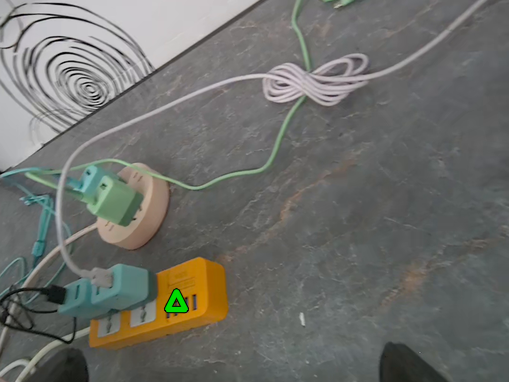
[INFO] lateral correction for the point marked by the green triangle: left
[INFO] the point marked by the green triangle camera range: 28.7 centimetres
